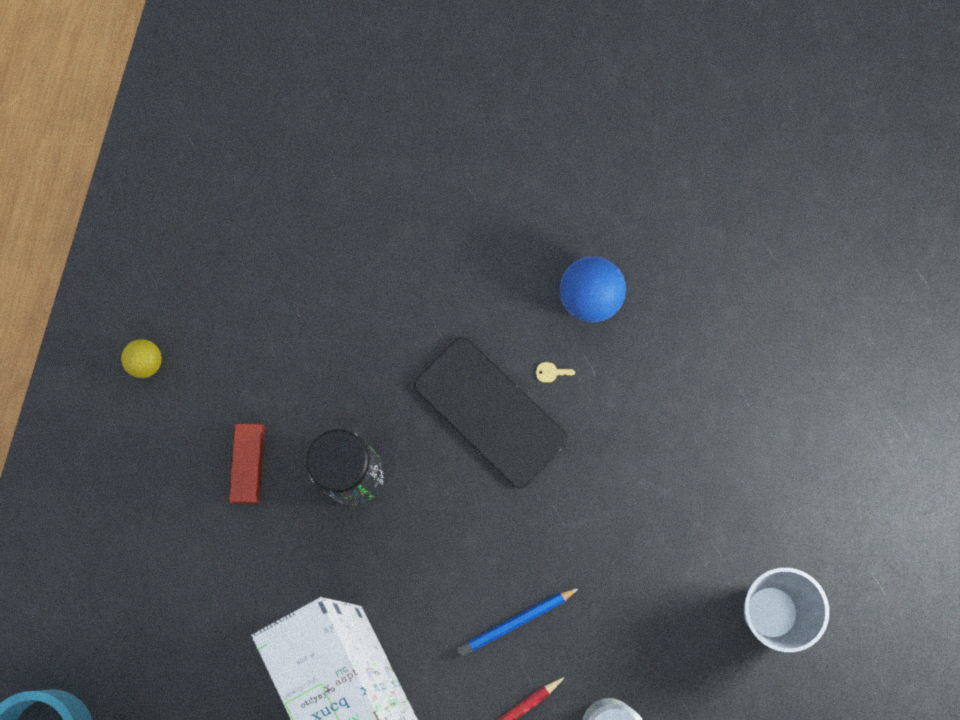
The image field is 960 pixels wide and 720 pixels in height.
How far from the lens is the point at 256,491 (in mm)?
1232

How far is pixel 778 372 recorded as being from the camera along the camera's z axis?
124.3 cm

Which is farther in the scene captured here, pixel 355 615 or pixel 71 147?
pixel 71 147

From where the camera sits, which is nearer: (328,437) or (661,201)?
(328,437)

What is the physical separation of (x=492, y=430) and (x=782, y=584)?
319 millimetres

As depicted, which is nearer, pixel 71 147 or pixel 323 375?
pixel 323 375

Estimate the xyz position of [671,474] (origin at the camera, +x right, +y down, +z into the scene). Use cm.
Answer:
(19.2, 11.5, 122.6)

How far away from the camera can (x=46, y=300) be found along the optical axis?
195.8 centimetres

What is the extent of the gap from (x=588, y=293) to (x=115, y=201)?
529mm

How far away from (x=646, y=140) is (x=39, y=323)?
1102 millimetres

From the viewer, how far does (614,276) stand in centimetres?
121.5

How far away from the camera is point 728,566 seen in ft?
3.942

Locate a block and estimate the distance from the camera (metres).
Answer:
(247, 463), 1.239 metres

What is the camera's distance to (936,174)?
50.43 inches

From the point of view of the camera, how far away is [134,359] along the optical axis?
1246 millimetres

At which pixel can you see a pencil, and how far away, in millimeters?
(514,622), 1192 millimeters

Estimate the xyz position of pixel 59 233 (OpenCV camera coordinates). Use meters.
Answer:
(-0.681, -0.205, 1.984)

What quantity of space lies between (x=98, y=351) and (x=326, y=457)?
31.4cm

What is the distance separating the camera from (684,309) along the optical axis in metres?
1.264
